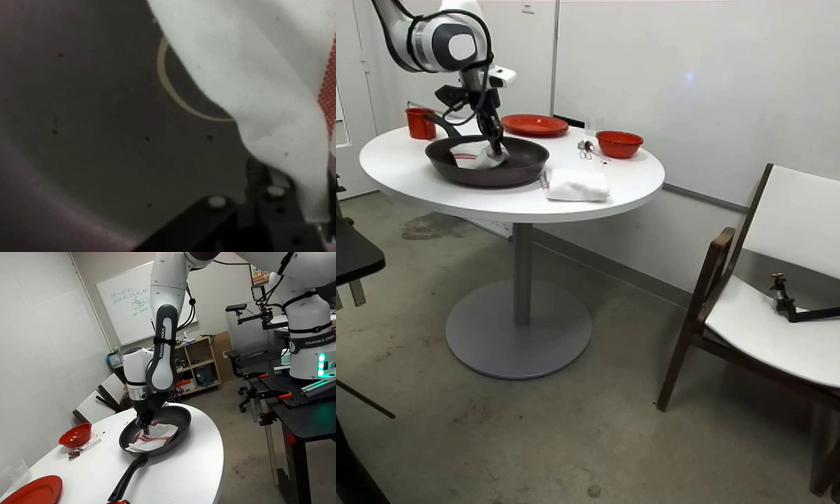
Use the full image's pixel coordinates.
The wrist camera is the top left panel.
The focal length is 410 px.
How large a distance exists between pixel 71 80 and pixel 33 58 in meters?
0.018

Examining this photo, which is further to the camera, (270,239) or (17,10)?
(17,10)

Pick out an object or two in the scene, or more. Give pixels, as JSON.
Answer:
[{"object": "pale ring", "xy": [162, 67]}]

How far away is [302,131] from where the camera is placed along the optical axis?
0.446 feet

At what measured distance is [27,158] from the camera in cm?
22.1

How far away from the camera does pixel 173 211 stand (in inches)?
9.27

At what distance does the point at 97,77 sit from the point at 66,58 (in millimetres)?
15

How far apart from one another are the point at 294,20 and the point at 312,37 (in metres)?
0.010

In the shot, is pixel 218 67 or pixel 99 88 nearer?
pixel 218 67

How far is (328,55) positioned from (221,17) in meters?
0.050

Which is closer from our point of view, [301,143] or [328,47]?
[301,143]

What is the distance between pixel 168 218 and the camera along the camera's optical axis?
0.781 ft

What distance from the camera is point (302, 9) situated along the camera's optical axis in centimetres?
15.1

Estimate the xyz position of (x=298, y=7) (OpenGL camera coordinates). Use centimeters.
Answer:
(4.9, 4.5, -15.1)

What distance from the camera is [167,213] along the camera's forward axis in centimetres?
23.7

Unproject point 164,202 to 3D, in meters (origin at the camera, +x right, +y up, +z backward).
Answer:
(-0.001, -0.043, -0.233)

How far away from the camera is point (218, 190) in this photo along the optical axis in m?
0.226

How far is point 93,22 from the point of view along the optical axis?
18.2 cm
